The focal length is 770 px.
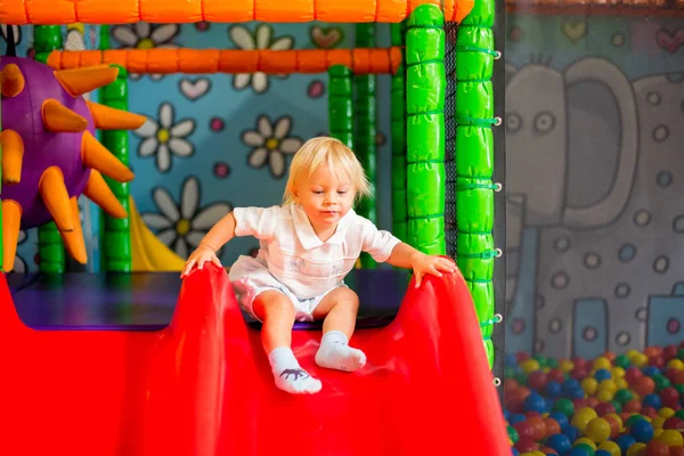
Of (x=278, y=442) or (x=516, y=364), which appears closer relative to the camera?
(x=278, y=442)

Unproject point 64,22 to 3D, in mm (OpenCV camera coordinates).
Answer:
(-726, -538, 2020)

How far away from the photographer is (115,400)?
1.67 meters

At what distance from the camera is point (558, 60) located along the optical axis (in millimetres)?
1927

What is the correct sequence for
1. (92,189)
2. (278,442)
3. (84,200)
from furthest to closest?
(84,200) → (92,189) → (278,442)

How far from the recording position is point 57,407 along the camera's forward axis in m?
1.67

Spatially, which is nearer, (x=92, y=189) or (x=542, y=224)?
(x=542, y=224)

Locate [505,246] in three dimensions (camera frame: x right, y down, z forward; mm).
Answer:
(425, 49, 2006)

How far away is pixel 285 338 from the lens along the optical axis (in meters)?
1.72

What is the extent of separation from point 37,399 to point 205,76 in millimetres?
2575

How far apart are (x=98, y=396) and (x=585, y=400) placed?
1287 millimetres

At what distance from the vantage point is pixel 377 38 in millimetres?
4062

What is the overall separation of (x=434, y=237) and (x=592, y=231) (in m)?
0.40

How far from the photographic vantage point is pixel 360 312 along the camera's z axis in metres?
2.03

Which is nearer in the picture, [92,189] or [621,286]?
[621,286]

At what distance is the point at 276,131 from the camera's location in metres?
3.98

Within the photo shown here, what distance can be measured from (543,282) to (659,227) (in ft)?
1.09

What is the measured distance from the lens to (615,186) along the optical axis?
197 centimetres

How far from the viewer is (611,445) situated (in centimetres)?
212

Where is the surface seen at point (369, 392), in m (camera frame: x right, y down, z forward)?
(0.06, 0.36, 1.69)

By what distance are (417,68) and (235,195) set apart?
2.17 m

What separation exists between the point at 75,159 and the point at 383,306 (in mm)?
1163

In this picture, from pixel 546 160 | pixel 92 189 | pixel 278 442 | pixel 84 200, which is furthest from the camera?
pixel 84 200
